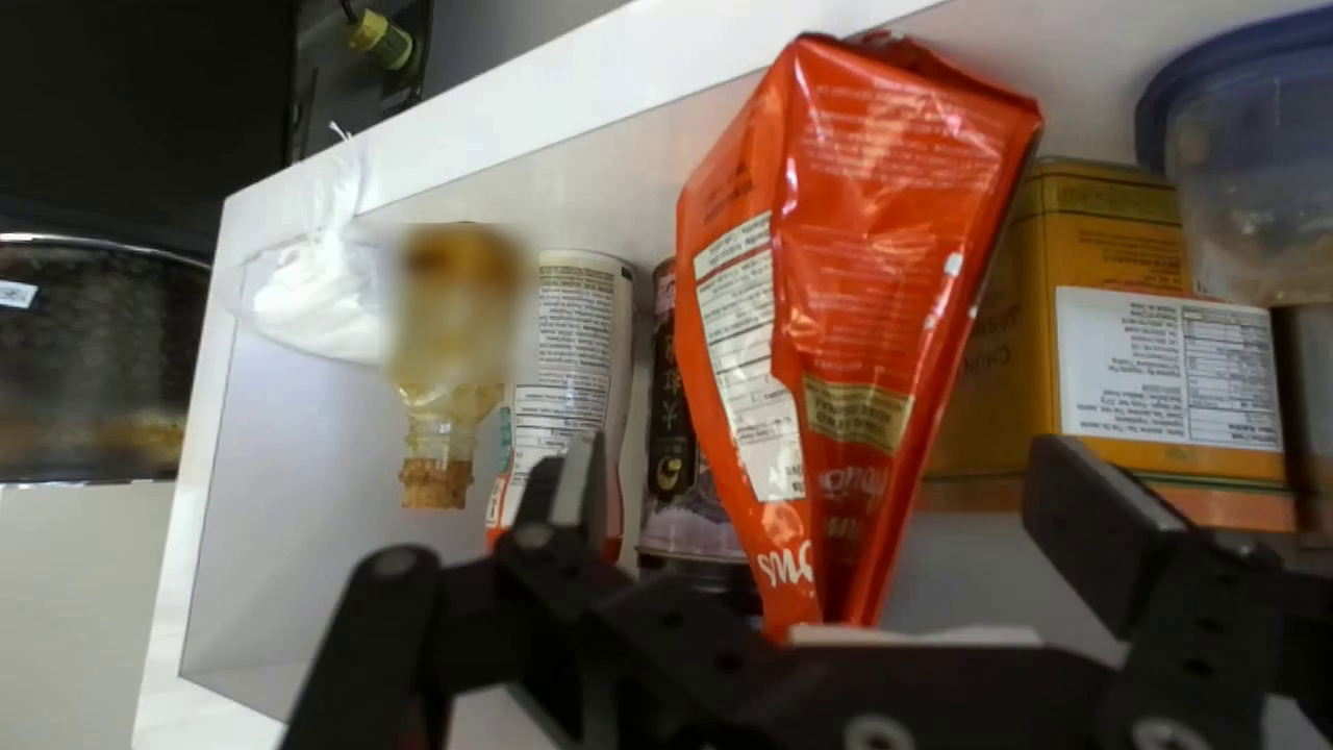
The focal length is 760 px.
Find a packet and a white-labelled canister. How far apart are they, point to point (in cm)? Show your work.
Packet: at (845, 196), depth ≈ 18.3 cm
White-labelled canister: at (567, 394), depth ≈ 33.7 cm
Gap in the image plane ≈ 10.0 cm
Depth gap = 33.7 − 18.3 = 15.4 cm
Distance = √(gap in the image plane² + depth gap²) = √(10.0² + 15.4²) = 18.4 cm
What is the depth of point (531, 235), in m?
0.34
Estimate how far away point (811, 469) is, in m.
0.18
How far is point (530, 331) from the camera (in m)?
0.34
